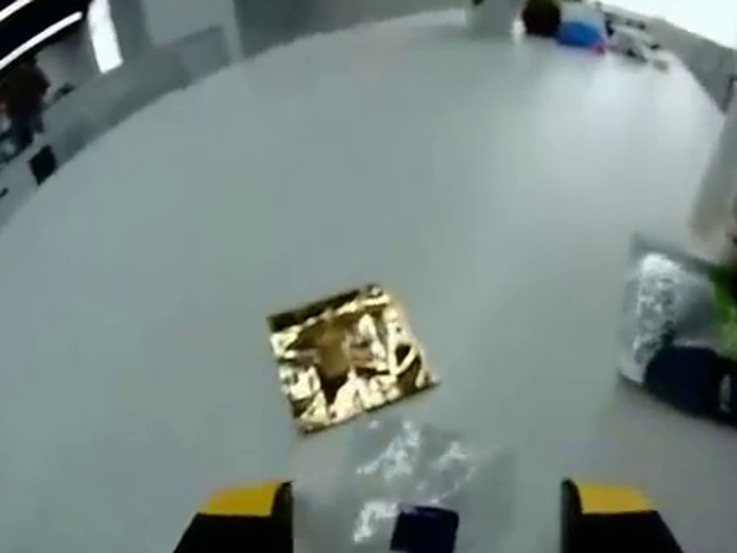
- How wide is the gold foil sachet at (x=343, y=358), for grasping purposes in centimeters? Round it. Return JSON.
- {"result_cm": 6}
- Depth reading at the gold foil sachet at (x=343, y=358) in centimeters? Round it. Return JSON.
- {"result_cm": 16}
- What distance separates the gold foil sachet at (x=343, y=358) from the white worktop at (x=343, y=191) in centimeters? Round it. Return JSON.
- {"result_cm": 14}
